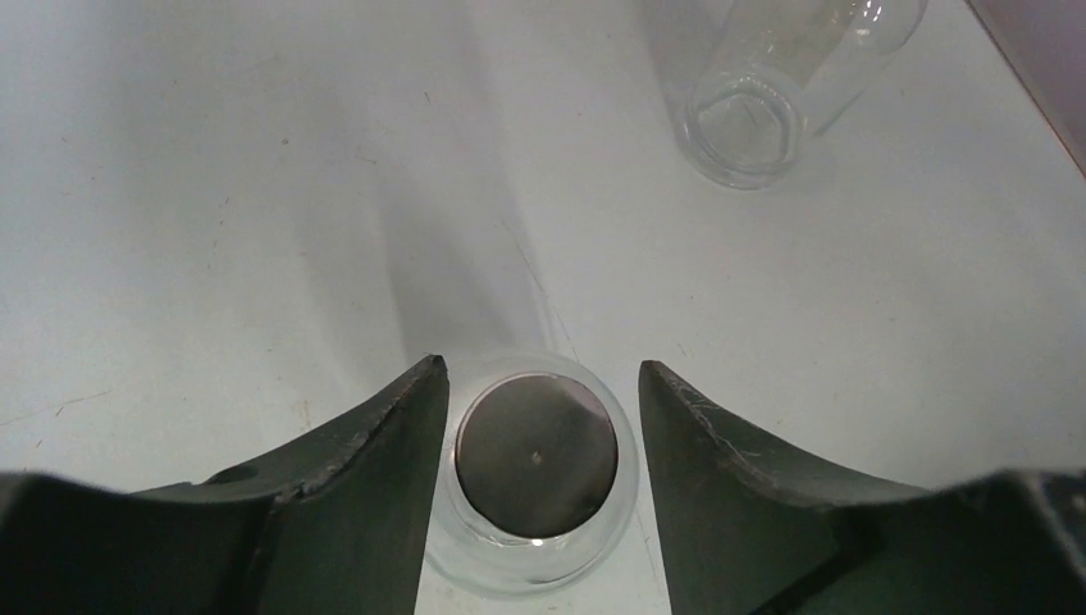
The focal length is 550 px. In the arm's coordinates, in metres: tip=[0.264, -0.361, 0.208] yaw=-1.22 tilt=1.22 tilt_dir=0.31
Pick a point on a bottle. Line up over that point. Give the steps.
Bottle: pixel (804, 50)
Going straight down, the gripper lands at: (510, 442)
Error right in the image ≈ 0.149 m
Error up in the image ≈ 0.195 m
Image right, in the arm's axes = (cos(yaw), sin(yaw)) = (cos(-1.22), sin(-1.22)) = (0.344, -0.939)
Image up, in the arm's axes = (-sin(yaw), cos(yaw)) = (0.939, 0.344)
Move = error right · image right + error up · image up = 0.149 · (0.344, -0.939) + 0.195 · (0.939, 0.344) = (0.234, -0.073) m
New position = tip + move = (0.264, -0.361) + (0.234, -0.073) = (0.498, -0.434) m
Distance to move = √(0.234² + (-0.073)²) = 0.245 m
Already lined up (within 0.02 m)? 0.245 ≥ 0.02, so no
